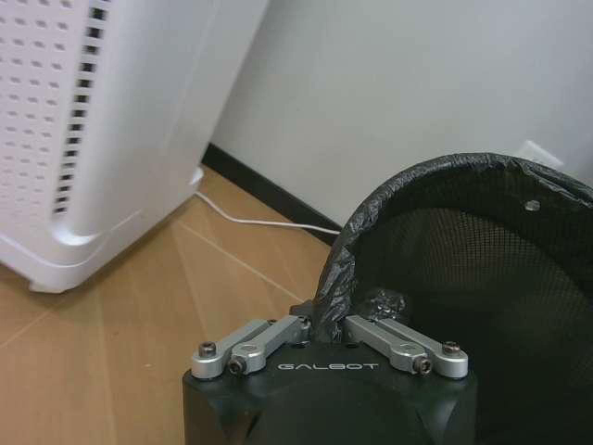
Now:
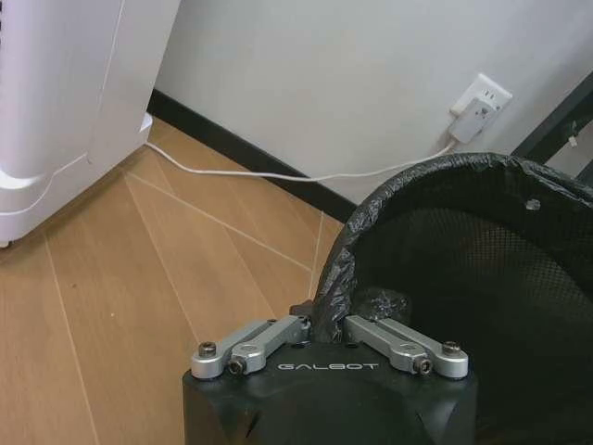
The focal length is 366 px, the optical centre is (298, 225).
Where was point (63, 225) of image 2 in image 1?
[113, 271]
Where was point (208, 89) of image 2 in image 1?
[256, 143]
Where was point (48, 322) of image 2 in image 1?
[89, 367]
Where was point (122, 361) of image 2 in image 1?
[152, 413]
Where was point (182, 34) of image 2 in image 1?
[237, 93]
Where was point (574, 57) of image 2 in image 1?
out of view
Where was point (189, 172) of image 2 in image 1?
[232, 221]
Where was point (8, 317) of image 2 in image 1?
[55, 360]
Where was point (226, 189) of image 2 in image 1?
[265, 239]
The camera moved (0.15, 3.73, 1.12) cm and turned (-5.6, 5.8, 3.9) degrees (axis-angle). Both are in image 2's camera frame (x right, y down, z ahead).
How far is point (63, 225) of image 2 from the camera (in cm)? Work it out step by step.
Same point in image 1: (113, 271)
Lens distortion: small
With the camera's turn undone = (113, 271) rotated by (5.6, -5.8, -3.9) degrees = (68, 251)
Disparity in y = 251 - 225 = 26 px
Pixels from centre = 251 - 225 = 26 px
Depth = (focal length * move down - pixels from centre * move ahead) / disparity = (366 * 3.73 - 26 * 1.12) / 26 = (1365.18 - 29.12) / 26 = 1336.06 / 26 = 51.4 cm
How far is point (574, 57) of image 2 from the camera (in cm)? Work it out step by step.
Same point in image 1: out of view, so can't triangulate
Estimated depth ≈ 68.0 cm
